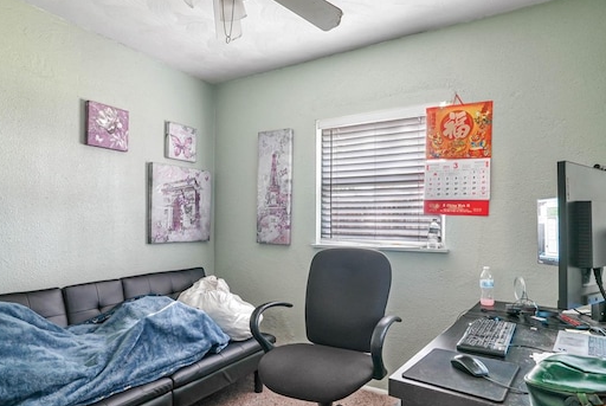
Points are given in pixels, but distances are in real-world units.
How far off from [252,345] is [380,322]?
109 centimetres

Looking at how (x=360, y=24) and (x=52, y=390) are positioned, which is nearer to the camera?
(x=52, y=390)

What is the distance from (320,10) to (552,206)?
61.2 inches

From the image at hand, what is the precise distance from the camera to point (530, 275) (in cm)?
228

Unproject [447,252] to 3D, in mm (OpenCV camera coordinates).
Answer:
(966, 336, 2517)

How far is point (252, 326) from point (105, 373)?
0.77m

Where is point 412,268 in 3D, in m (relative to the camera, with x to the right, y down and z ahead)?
(0.76, 0.46, 2.63)

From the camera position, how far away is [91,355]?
6.07 feet

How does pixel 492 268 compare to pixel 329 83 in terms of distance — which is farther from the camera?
pixel 329 83

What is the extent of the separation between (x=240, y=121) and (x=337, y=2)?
1.47m

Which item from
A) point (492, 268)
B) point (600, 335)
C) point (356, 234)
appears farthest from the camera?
point (356, 234)

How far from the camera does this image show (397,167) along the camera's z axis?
2798 millimetres

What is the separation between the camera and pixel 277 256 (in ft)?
10.5

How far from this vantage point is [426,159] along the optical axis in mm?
2633

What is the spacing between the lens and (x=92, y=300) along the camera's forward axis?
242cm

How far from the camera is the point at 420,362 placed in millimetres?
1227

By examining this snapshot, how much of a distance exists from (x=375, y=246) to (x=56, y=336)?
2107 mm

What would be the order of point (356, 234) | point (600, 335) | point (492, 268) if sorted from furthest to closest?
point (356, 234) → point (492, 268) → point (600, 335)

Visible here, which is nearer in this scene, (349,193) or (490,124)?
(490,124)

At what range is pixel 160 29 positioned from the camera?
2570 mm

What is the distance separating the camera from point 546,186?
227 cm

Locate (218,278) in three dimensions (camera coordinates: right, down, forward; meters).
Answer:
(-0.76, 0.67, 3.23)

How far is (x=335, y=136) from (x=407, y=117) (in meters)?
0.59
